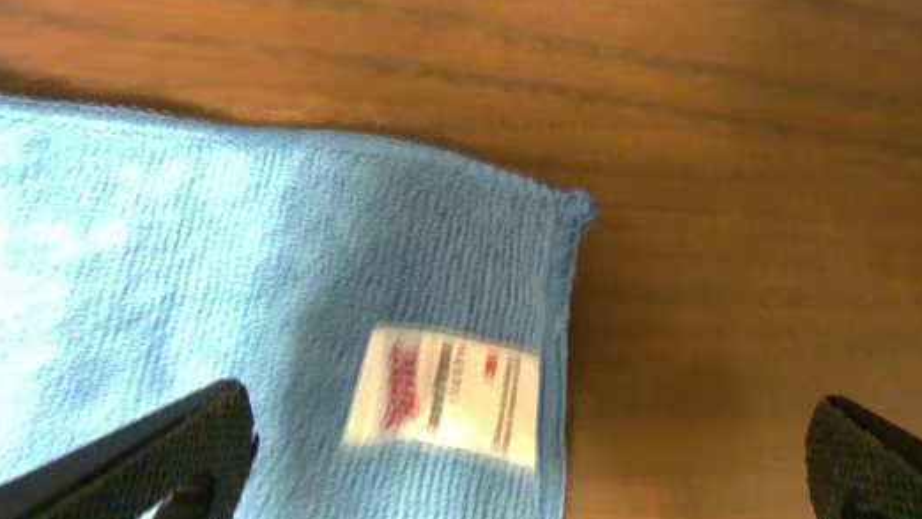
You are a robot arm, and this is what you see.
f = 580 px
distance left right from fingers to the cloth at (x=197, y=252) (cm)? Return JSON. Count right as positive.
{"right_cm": -6.6}
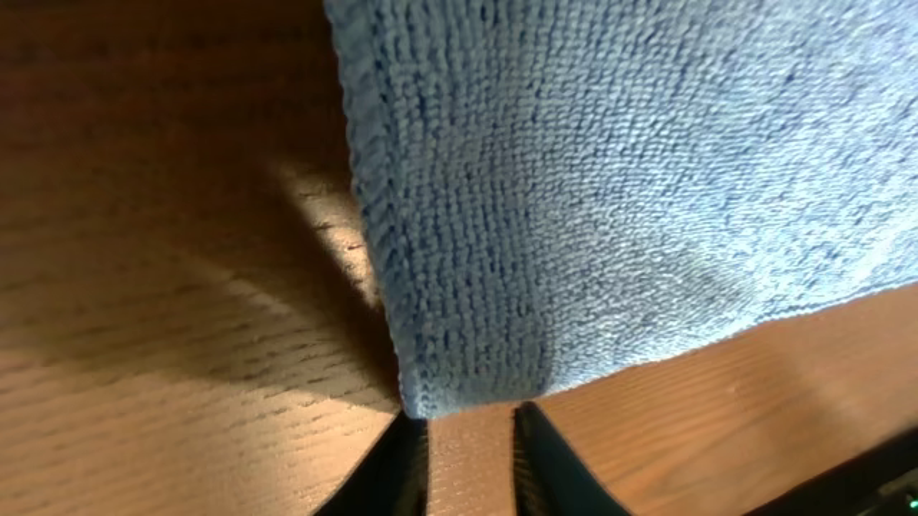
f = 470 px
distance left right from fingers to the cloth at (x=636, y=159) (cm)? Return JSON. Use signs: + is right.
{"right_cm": 2.8}
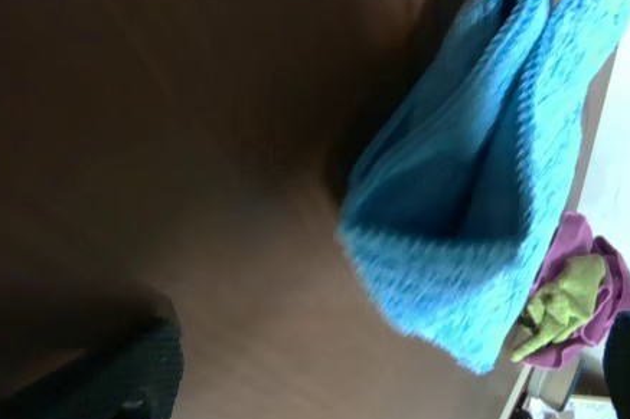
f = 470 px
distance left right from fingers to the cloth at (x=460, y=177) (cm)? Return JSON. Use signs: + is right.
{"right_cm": 2.1}
